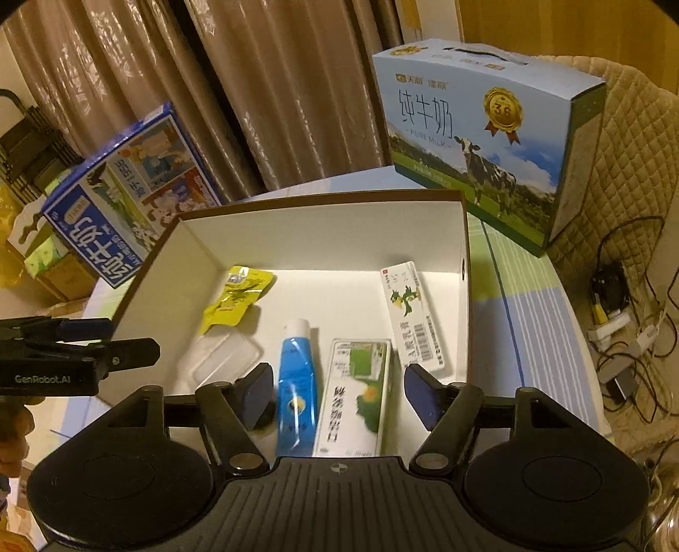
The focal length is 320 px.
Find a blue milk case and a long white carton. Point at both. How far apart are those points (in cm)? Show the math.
Blue milk case: pixel (127, 204), depth ≈ 42.2 cm
Long white carton: pixel (412, 314), depth ≈ 29.9 cm
Gap in the image plane ≈ 44.9 cm
Depth gap = 42.2 - 29.9 = 12.3 cm
Straight-line distance = √(gap in the image plane² + depth gap²) = √(44.9² + 12.3²) = 46.6 cm
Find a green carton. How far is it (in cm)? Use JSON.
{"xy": [356, 395], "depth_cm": 26.3}
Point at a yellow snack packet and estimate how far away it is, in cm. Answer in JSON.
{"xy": [235, 297], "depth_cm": 38.5}
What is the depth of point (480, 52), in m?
0.26
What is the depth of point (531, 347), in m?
0.27
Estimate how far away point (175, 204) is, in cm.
47.1
